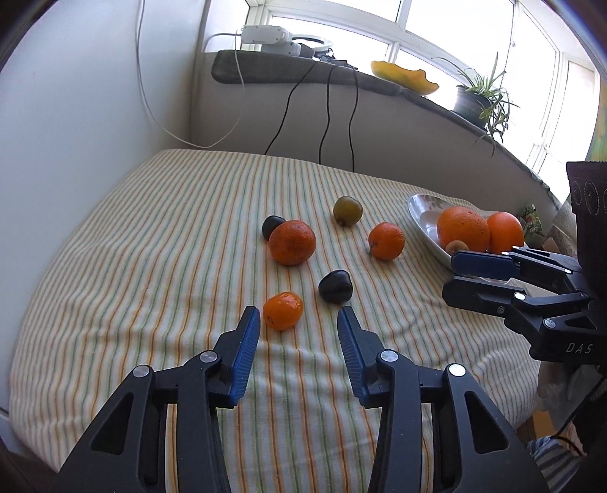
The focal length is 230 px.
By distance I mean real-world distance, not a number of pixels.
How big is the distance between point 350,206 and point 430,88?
468 mm

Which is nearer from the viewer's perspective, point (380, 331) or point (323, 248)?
point (380, 331)

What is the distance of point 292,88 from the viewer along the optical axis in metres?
0.400

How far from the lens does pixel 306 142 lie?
1.565 ft

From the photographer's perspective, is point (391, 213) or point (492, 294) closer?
point (492, 294)

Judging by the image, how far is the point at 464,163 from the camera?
0.517 m

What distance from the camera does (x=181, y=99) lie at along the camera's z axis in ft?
1.176

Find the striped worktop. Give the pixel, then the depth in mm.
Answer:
[171, 235], 191 mm

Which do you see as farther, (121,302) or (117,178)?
(117,178)

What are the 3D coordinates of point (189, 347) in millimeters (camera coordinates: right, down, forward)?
(-66, 58, 121)

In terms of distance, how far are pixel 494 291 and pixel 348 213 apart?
0.560 feet

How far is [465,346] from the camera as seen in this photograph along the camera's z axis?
154 millimetres

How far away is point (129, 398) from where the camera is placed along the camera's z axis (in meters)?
0.049

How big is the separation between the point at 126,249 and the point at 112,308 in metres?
0.063

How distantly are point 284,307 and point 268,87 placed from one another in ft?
1.509

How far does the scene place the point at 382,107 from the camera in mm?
431

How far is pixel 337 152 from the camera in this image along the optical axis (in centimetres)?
50.3

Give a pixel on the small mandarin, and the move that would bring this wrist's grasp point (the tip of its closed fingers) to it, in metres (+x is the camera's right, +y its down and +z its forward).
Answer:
(283, 310), offset (-0.009, 0.002, 0.009)

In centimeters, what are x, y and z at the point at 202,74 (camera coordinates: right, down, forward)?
(-21.0, -38.7, 36.7)
